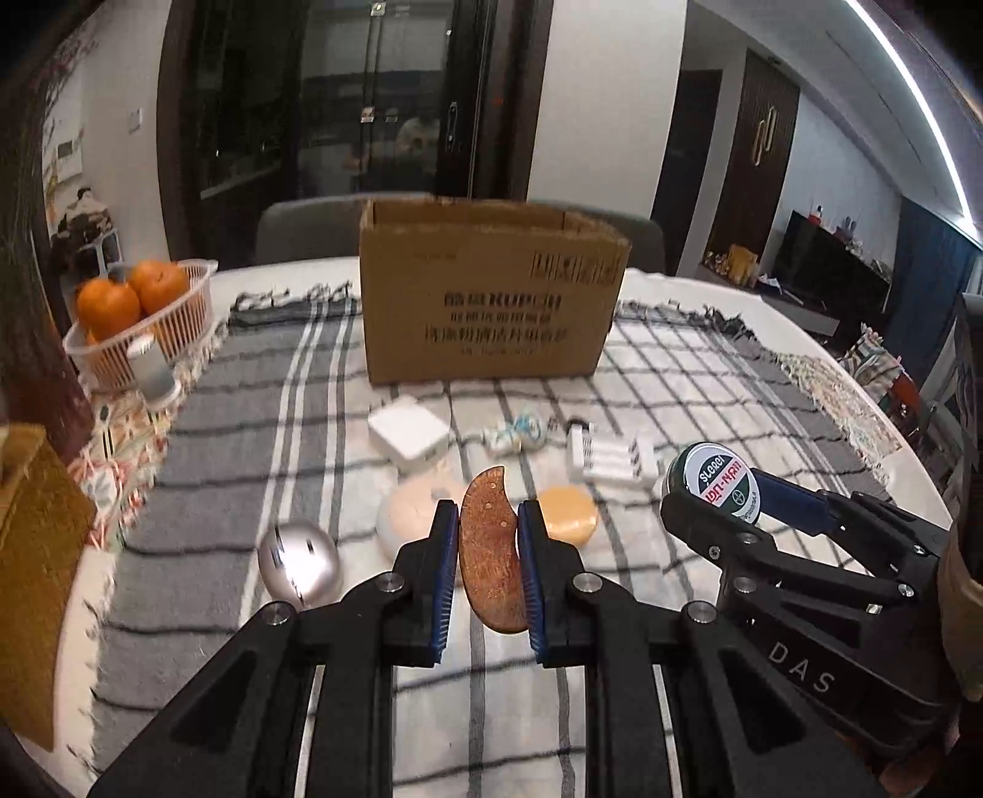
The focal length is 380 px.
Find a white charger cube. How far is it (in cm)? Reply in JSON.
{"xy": [407, 433], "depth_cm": 27.8}
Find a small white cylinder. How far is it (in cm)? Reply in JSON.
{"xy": [165, 395], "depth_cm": 29.4}
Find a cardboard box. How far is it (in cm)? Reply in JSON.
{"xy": [486, 289], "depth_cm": 29.9}
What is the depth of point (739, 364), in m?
0.480
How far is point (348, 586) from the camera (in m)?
0.203
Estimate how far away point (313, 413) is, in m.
0.313
